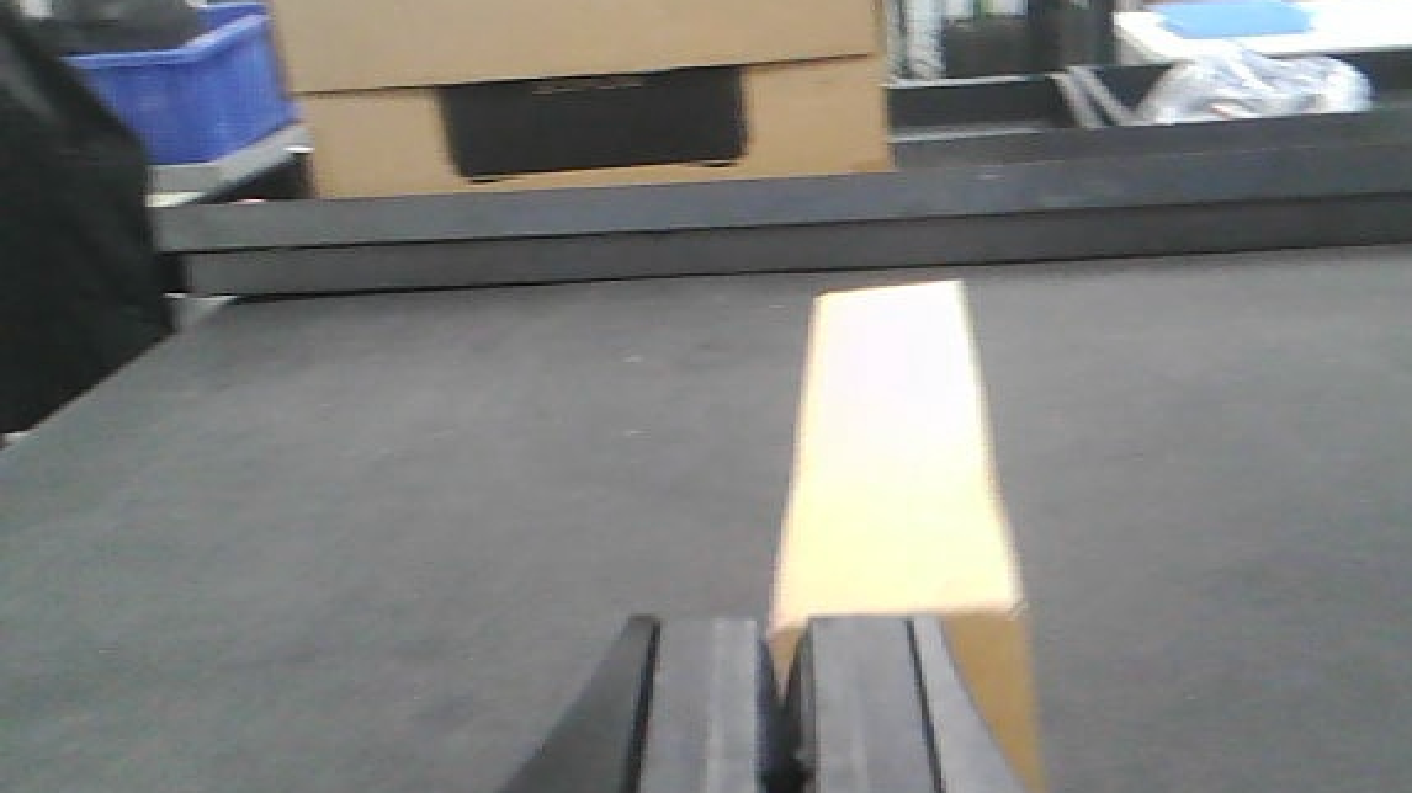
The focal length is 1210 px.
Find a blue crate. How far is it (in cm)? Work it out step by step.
Pixel: (205, 97)
Endpoints: (173, 50), (214, 159)
Span in pixels = sqrt((214 - 173)**2 + (159 - 50)**2) = 116 px
Real span ~ 15.0 cm
Distance = focal length * real span / span in pixels = 1210 * 15.0 / 116 = 156.5 cm
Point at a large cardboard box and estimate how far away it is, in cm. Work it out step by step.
Pixel: (671, 33)
Endpoints: (281, 54), (881, 19)
Span in pixels = sqrt((881 - 281)**2 + (54 - 19)**2) = 601 px
Real span ~ 46.9 cm
Distance = focal length * real span / span in pixels = 1210 * 46.9 / 601 = 94.4 cm
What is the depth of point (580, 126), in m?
0.98
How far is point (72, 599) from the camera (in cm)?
60.4
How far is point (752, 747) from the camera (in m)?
0.09
